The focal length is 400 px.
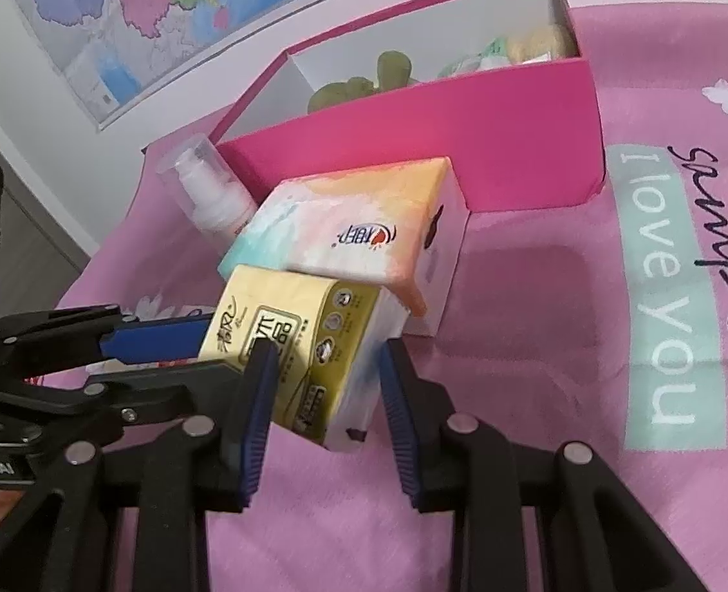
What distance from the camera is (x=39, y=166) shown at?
0.997 metres

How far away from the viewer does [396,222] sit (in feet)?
0.595

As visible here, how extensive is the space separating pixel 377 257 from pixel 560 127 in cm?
11.3

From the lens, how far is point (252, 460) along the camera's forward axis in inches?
2.99

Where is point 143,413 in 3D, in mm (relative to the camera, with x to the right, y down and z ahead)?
(-67, 38, 106)

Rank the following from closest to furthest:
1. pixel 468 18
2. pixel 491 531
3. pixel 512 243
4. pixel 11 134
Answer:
pixel 491 531, pixel 512 243, pixel 468 18, pixel 11 134

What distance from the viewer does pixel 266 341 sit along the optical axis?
115 millimetres

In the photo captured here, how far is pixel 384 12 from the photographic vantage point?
0.947 ft

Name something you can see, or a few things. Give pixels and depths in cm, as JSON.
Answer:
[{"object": "open pink box", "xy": [438, 131], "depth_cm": 19.5}, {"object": "white pump bottle", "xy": [206, 189], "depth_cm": 23.5}, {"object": "pastel tissue box", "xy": [361, 234], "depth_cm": 18.6}]

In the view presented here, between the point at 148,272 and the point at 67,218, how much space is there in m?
1.252

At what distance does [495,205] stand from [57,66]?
0.901 meters

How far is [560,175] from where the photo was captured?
0.629 ft

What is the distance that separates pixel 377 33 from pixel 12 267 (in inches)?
59.28

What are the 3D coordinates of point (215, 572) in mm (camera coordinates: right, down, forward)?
(-69, 144, 156)

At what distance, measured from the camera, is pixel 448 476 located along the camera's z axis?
0.242 ft

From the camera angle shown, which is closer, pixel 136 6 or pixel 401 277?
pixel 401 277

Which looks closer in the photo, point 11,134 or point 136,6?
point 136,6

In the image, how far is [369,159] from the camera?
0.749ft
